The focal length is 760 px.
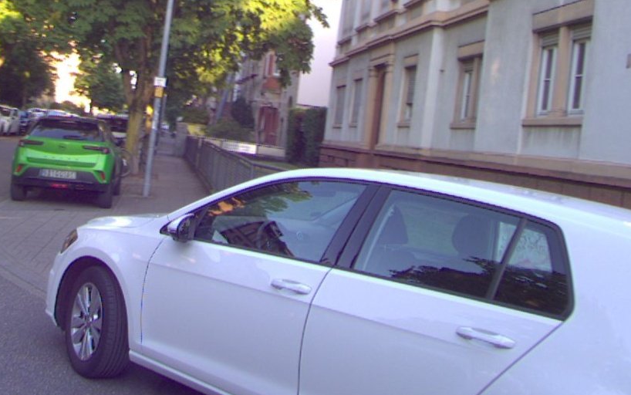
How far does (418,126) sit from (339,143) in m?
8.72

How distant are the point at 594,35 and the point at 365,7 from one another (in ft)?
54.2

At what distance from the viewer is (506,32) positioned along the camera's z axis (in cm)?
1578

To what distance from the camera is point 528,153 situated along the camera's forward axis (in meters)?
14.6

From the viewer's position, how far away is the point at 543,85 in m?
14.7

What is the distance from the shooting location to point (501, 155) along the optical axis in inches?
612

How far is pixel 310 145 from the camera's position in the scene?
35.8 m

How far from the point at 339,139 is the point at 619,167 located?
67.6ft

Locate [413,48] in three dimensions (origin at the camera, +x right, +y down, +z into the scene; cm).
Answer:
(279, -418, 2247)

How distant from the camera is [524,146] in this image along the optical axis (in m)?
14.8

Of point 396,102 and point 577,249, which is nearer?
point 577,249

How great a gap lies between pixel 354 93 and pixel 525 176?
15126 mm

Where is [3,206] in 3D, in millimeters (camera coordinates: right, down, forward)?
(-5185, 181, 12173)

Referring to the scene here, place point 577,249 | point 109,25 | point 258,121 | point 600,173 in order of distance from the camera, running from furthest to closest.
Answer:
point 258,121 → point 109,25 → point 600,173 → point 577,249

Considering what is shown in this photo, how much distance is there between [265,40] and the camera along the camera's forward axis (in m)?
20.5

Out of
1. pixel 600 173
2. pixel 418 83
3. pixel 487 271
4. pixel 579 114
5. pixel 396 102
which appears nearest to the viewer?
pixel 487 271

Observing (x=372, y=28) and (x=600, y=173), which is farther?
(x=372, y=28)

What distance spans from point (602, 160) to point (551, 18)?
10.4ft

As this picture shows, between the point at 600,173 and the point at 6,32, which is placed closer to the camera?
the point at 600,173

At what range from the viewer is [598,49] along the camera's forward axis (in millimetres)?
12502

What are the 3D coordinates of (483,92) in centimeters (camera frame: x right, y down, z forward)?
(347, -214, 1667)

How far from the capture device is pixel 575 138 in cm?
1314

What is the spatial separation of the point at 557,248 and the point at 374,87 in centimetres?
2347
